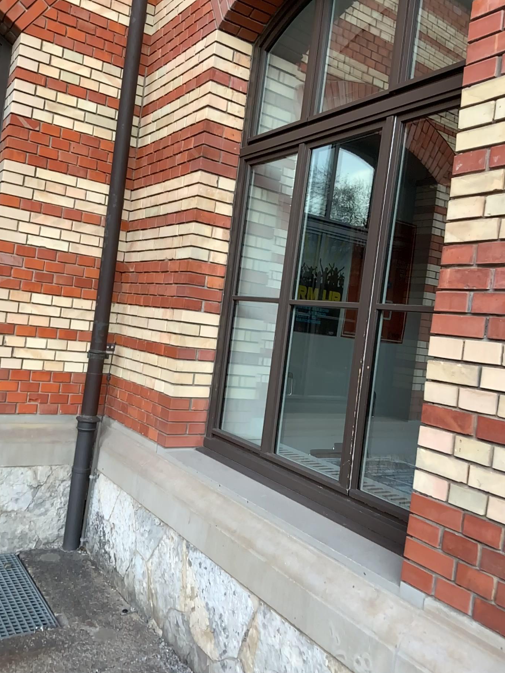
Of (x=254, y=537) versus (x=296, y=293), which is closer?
(x=254, y=537)

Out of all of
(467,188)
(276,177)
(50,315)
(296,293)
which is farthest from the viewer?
(50,315)

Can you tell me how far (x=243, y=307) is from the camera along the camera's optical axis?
11.6ft

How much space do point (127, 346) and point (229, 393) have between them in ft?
2.42

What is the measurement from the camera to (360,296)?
2.48 meters

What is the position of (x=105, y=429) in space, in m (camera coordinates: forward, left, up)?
(3.79, 0.94, -0.59)

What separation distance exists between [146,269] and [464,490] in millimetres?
2510

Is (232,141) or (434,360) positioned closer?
(434,360)

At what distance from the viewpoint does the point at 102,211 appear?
389cm

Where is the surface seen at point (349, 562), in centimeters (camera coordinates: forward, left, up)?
(202, -33, -77)

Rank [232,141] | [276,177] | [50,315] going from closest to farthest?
[232,141] < [276,177] < [50,315]

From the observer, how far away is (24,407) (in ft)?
12.3

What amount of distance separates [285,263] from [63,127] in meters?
1.88

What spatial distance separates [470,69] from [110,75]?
2719 millimetres

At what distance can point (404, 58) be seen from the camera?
7.90 ft

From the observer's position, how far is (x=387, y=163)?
7.93ft

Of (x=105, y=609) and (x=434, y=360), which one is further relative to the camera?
(x=105, y=609)

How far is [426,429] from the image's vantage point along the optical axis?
183 centimetres

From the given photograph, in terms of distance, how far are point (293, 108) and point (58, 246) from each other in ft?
5.64

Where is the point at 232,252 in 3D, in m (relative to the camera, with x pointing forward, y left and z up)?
(3.40, 0.12, 0.49)

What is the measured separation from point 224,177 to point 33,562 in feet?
8.17

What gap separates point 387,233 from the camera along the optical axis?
2.43 meters

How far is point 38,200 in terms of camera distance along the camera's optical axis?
3.71 meters
